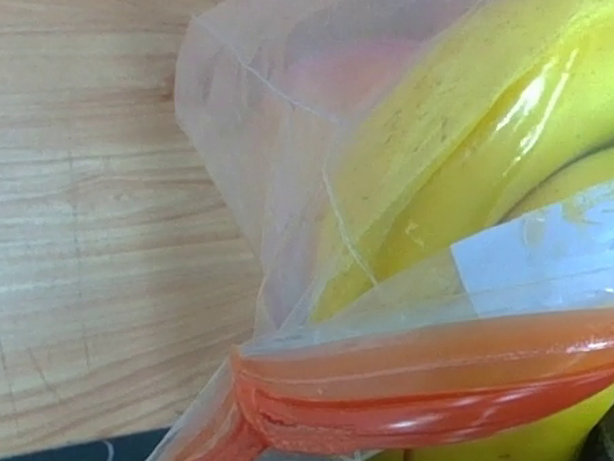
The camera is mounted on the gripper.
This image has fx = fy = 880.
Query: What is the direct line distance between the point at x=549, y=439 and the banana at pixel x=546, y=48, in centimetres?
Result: 4.8 centimeters.
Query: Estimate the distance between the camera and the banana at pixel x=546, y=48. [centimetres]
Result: 10.3 centimeters.
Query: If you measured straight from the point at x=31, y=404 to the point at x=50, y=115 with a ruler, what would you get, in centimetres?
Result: 9.5 centimeters.
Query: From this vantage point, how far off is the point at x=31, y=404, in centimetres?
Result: 30.8 centimeters.
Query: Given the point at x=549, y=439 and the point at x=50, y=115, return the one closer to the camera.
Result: The point at x=549, y=439.
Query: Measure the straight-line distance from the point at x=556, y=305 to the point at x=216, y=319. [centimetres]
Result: 23.4 centimeters.
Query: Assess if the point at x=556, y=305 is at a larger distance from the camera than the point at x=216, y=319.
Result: No.
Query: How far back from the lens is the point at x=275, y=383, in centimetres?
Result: 10.1 centimeters.
